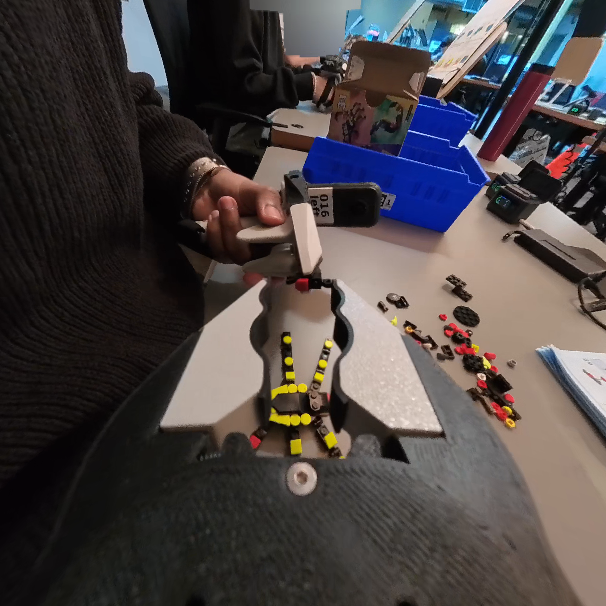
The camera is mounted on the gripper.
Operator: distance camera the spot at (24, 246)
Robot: 13.4 cm.
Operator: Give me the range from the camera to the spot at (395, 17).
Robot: 437.9 cm.
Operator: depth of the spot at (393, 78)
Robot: 43.8 cm.
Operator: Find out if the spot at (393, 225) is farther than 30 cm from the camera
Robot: Yes.
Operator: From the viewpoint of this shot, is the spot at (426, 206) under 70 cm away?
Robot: Yes.
